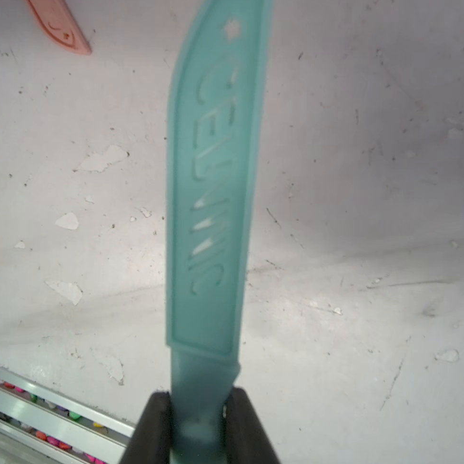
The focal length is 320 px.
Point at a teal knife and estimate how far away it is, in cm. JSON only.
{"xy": [217, 79], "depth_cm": 7.4}
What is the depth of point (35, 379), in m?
0.24
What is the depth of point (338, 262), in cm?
16.7
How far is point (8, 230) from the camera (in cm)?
22.8
